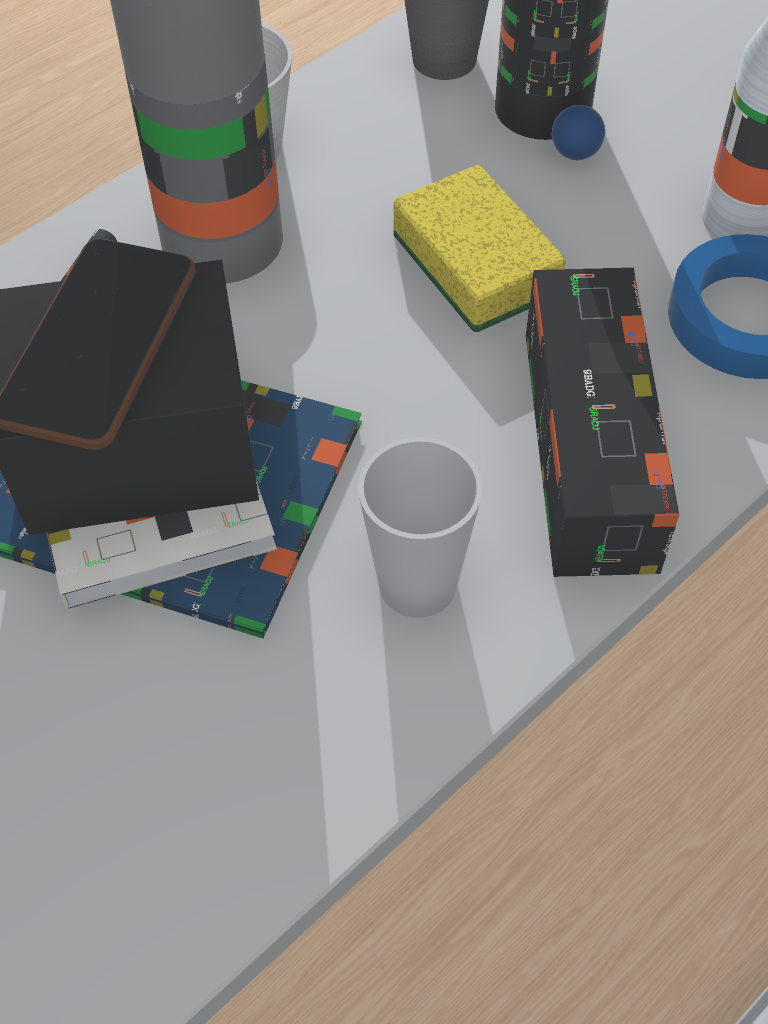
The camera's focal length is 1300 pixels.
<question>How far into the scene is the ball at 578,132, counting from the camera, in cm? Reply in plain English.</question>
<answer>The estimated depth of the ball at 578,132 from the camera is 95.5 cm.</answer>
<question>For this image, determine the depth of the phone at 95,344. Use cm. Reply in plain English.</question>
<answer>Relative to the camera, the phone at 95,344 sits at a depth of 72.0 cm.</answer>
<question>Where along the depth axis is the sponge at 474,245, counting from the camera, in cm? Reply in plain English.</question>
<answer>The image puts the sponge at 474,245 at a depth of 88.9 cm.</answer>
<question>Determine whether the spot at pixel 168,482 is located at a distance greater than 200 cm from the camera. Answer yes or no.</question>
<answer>no</answer>
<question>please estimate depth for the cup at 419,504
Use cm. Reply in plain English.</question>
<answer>The range from the camera to the cup at 419,504 is 75.4 cm.</answer>
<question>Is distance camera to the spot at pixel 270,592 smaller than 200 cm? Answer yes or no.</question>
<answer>yes</answer>
